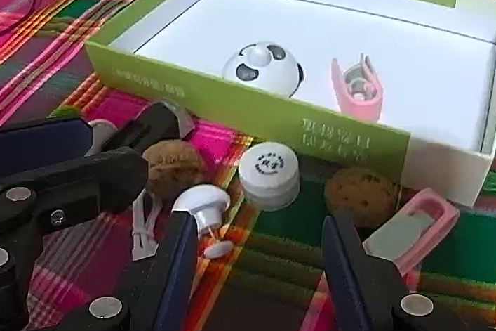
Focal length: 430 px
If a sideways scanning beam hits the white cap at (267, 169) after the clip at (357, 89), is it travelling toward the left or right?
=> Left.
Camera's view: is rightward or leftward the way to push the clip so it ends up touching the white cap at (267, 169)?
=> Leftward.
